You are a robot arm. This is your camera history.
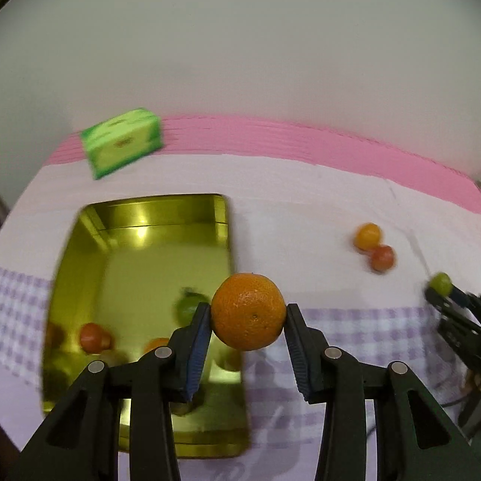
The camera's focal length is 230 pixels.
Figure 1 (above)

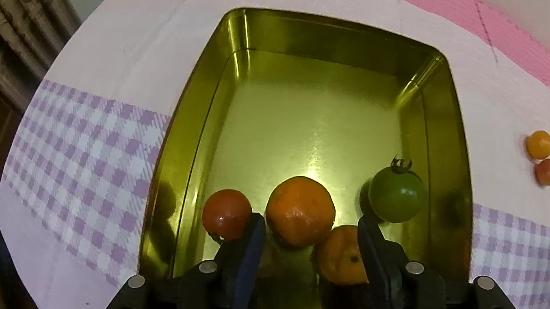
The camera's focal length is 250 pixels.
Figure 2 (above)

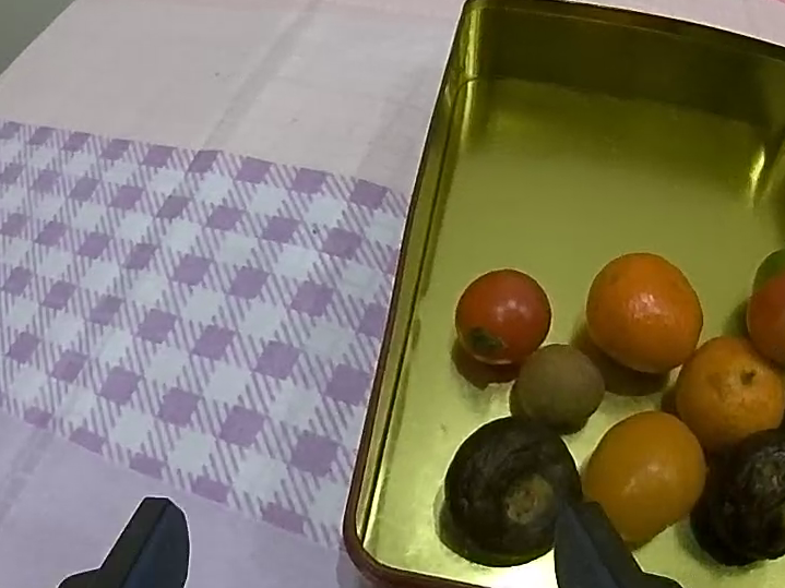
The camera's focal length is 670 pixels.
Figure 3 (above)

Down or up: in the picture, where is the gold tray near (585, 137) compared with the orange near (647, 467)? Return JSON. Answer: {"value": "up"}
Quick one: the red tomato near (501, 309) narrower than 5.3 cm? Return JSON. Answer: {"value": true}
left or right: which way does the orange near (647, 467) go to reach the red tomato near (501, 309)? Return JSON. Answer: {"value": "left"}
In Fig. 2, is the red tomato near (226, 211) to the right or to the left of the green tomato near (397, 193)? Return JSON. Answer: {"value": "left"}
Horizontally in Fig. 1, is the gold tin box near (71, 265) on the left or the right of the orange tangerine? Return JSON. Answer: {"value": "left"}
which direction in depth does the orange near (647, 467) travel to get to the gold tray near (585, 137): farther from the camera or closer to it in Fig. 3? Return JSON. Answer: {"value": "farther"}
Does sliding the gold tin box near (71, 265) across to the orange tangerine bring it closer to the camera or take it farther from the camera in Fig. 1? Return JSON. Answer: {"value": "closer"}
